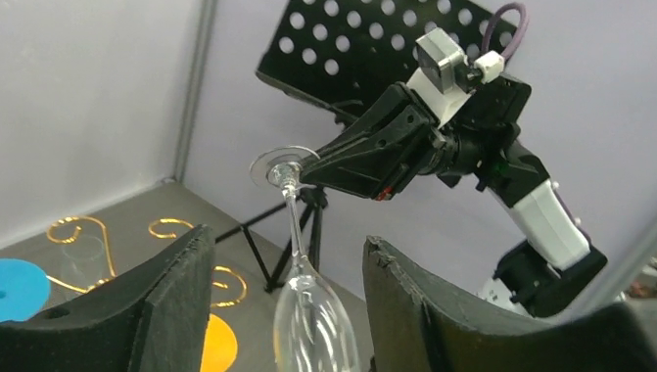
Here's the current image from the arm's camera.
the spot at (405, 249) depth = 98.3 cm
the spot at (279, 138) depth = 103.9 cm
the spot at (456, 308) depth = 7.6 cm
